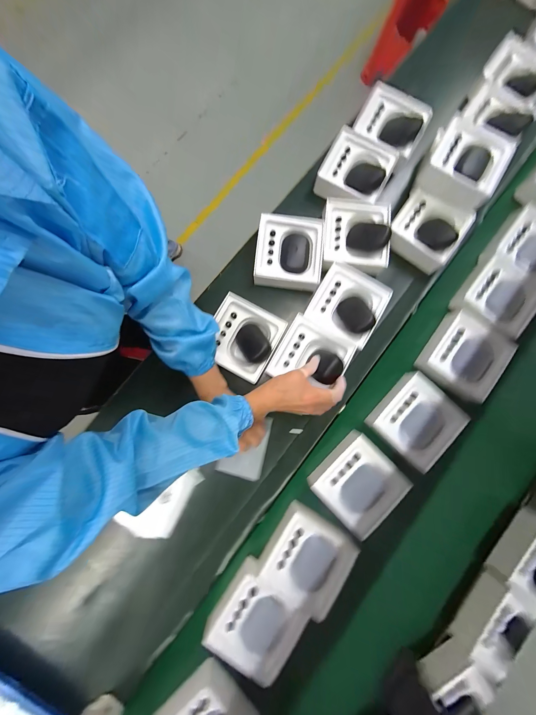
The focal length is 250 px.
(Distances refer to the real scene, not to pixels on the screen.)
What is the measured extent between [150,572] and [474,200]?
96.9cm

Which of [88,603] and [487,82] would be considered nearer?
[88,603]

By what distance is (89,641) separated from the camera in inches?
17.70

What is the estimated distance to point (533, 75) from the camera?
22.20 inches

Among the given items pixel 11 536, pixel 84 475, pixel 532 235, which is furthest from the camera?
pixel 532 235

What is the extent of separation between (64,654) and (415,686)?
2.178ft

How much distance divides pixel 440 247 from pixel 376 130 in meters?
0.309

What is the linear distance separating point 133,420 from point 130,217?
0.245 meters

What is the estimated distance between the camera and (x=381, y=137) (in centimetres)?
55.8

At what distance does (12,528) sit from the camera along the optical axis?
200mm

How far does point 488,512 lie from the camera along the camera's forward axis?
500 mm

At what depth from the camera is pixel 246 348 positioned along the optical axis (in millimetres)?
486

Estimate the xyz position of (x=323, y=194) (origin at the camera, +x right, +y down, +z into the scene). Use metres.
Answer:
(0.124, -0.362, 0.549)

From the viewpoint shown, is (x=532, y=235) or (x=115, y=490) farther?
(x=532, y=235)

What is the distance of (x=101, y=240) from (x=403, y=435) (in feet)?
1.827

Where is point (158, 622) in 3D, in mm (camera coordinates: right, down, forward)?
(-201, 486, 453)

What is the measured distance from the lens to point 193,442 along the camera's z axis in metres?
0.325

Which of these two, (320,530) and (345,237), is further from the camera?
(345,237)

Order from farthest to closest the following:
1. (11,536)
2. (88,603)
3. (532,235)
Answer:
(532,235), (88,603), (11,536)

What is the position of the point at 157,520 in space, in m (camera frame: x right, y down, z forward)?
(-0.214, 0.315, 0.477)

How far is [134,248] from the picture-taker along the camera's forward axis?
273mm

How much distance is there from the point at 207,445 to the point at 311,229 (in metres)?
0.463

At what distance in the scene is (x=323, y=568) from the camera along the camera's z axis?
0.453 metres
